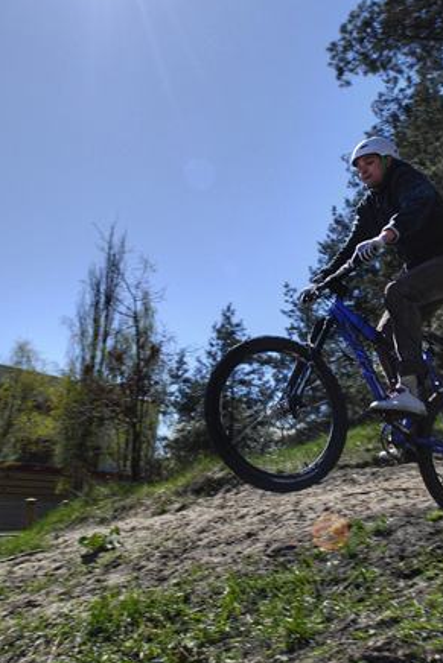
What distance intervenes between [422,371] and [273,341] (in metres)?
1.04

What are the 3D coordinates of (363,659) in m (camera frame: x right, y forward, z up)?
(0.71, 2.65, -1.64)

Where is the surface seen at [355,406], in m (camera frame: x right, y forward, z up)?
(3.56, 13.95, -2.00)

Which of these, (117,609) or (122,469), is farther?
(122,469)

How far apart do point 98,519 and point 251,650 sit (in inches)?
224

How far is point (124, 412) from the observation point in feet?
47.7

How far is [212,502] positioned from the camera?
693cm

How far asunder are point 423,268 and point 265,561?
102 inches

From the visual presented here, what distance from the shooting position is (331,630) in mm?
3117

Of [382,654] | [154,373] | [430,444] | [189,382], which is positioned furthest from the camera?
[189,382]

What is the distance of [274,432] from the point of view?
3743mm

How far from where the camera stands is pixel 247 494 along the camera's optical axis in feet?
22.4

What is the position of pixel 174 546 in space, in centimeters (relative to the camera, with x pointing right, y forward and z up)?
(-44, 515, -206)

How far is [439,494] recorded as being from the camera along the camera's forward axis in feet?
11.4

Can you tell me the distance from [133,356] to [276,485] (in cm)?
1273

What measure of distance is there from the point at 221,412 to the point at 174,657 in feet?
4.96

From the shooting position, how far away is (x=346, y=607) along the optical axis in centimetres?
330

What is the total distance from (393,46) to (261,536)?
13.7m

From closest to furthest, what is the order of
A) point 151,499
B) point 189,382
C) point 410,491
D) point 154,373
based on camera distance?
point 410,491, point 151,499, point 154,373, point 189,382

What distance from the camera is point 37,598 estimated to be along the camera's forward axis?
4.80 m

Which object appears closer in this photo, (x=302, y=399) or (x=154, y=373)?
(x=302, y=399)

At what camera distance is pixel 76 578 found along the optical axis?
5.09 m

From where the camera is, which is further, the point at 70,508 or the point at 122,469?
the point at 122,469
